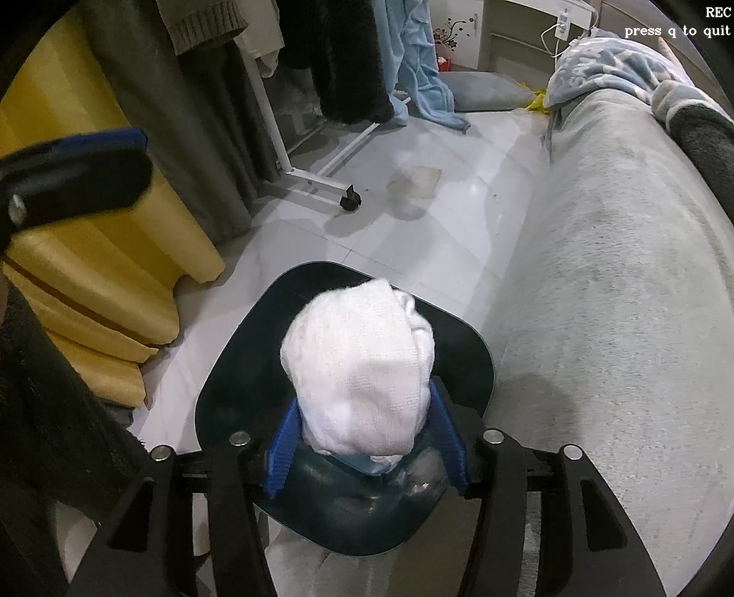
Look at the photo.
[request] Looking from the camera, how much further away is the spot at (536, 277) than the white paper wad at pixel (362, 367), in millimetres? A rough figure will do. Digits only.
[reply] 130
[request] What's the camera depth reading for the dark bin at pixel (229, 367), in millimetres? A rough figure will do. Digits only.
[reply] 240
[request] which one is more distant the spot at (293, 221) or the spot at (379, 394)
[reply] spot at (293, 221)
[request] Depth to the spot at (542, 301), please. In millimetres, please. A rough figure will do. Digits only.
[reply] 183
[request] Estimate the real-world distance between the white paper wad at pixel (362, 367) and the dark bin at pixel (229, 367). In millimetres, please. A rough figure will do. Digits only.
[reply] 195
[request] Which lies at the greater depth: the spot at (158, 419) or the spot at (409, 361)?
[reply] spot at (158, 419)
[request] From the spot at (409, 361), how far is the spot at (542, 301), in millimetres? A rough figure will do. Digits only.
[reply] 146
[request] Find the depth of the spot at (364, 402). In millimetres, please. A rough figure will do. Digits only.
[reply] 96
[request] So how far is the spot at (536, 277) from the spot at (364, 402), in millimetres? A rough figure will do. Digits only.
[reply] 214
